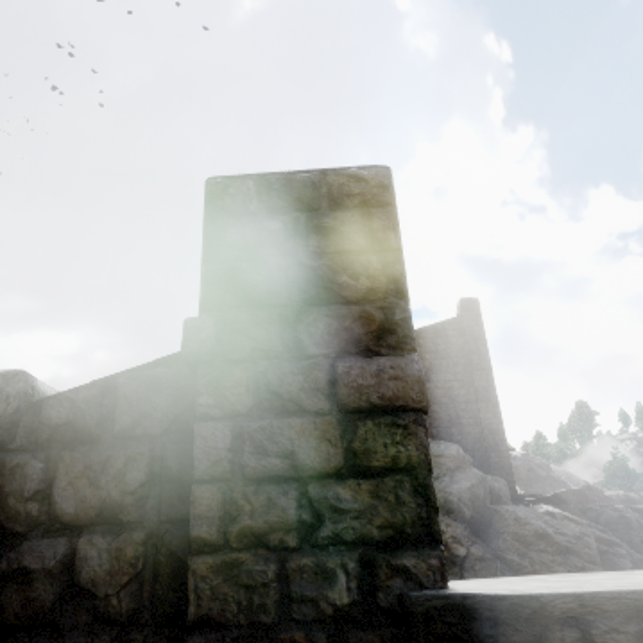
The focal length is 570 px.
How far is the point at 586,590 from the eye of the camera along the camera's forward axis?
2.28 meters

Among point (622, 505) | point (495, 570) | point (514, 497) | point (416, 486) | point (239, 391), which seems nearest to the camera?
point (416, 486)

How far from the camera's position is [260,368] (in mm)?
3428

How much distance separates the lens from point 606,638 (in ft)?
7.27

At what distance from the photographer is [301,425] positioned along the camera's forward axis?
3.30 m

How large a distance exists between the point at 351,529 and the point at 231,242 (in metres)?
1.85

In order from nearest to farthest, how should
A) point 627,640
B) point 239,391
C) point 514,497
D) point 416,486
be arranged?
point 627,640, point 416,486, point 239,391, point 514,497

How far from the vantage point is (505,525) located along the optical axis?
89.1 ft

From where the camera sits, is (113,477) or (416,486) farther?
(113,477)

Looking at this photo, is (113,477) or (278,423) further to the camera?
(113,477)

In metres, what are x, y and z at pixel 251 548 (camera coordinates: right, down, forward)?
(-0.36, 1.14, 3.11)

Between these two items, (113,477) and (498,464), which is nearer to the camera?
(113,477)

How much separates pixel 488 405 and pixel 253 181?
34.8 metres

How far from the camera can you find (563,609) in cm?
225

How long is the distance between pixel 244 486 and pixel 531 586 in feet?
4.80

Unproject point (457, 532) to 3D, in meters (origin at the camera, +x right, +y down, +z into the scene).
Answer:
(5.73, 8.75, 25.58)

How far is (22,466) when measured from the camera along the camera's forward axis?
366 cm

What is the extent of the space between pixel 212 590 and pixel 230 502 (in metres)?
0.41

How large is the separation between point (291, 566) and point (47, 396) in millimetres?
1918

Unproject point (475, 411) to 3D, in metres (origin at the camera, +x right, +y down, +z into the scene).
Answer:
(9.54, 5.36, 36.59)

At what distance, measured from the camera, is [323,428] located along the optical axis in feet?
10.8

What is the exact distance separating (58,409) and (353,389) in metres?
1.92

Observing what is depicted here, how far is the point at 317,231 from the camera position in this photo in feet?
12.2
